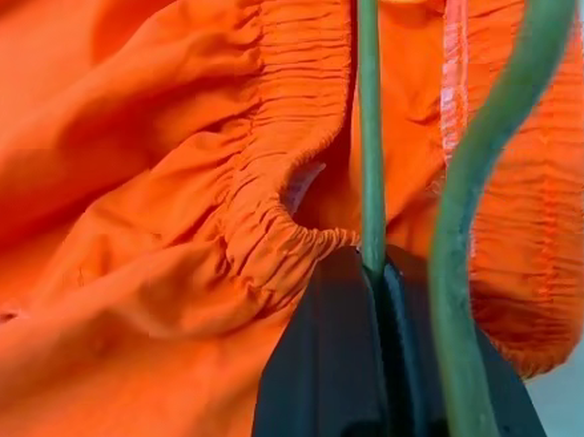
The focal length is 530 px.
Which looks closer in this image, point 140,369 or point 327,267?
point 327,267

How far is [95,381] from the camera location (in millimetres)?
125

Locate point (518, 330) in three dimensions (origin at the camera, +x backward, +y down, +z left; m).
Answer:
(-0.095, 0.021, -0.042)

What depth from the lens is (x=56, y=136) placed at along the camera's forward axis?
0.389 ft

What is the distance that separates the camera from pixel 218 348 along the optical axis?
0.369 ft

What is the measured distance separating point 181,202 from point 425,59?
6.1cm

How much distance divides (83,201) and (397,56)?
0.082m

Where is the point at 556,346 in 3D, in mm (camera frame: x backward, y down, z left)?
(-94, 24, -49)

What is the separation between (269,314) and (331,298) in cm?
3.5

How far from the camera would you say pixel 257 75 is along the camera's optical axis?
116mm

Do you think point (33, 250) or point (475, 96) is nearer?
point (475, 96)

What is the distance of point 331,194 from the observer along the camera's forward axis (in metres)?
0.111

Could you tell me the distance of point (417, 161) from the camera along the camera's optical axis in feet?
0.345

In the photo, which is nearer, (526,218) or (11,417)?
(526,218)

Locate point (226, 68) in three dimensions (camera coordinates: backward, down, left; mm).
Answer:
(-115, -33, 14)

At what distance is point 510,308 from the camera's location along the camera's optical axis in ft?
0.311

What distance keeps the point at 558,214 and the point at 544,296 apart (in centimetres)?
1.5

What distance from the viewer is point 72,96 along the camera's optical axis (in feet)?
0.386

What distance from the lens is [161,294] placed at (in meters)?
0.107

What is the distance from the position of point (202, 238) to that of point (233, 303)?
0.015 metres

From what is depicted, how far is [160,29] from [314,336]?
8.2cm
